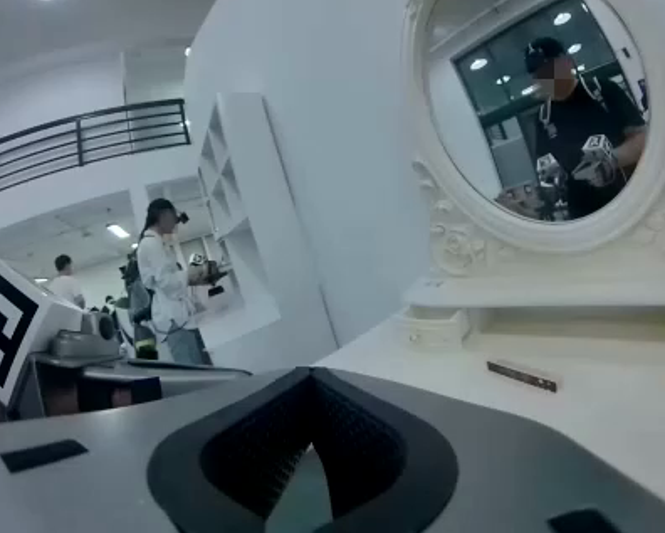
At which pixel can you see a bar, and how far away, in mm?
(523,375), 336 mm

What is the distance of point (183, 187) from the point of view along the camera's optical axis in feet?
10.408

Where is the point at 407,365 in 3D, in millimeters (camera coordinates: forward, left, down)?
(509, -155, 207)

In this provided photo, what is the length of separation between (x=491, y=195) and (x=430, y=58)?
1.178 feet

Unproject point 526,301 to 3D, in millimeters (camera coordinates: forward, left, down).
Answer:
(399, -348, 69)

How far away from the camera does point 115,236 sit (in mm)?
3221

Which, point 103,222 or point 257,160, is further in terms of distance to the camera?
point 103,222

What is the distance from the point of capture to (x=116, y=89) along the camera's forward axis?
2.582 m

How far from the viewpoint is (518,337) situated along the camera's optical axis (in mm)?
447

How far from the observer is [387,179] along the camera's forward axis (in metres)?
0.726

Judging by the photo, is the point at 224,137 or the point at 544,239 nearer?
the point at 544,239

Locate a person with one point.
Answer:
(165, 273)

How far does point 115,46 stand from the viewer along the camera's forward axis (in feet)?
7.834

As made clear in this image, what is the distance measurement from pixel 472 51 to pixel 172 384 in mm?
726

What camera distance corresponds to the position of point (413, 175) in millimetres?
646

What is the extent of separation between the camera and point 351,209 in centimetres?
90.1

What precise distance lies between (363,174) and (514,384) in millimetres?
697

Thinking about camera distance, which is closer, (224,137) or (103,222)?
(224,137)

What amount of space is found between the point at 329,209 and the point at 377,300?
1.325 ft
